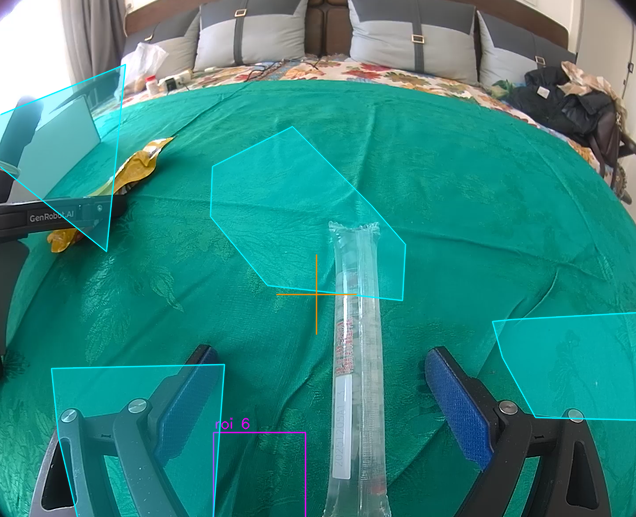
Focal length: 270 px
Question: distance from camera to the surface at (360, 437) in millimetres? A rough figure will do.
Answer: 85 millimeters

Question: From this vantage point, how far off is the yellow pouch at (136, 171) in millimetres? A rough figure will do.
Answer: 203 millimeters

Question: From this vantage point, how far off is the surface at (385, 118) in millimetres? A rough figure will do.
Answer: 286 millimeters

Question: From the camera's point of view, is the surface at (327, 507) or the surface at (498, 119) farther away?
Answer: the surface at (498, 119)

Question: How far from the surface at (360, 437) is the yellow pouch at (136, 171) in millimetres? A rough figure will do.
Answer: 265 millimeters

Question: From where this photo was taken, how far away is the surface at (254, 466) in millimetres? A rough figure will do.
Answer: 81 millimeters

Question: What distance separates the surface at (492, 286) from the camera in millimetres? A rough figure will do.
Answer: 133 millimeters

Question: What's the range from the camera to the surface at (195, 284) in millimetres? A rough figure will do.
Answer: 137 millimeters

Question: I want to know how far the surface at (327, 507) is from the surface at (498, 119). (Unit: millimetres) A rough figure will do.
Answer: 518 millimeters

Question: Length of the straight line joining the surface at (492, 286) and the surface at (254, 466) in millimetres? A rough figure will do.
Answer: 151 millimeters

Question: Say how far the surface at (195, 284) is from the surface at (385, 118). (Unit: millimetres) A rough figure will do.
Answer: 276 millimeters

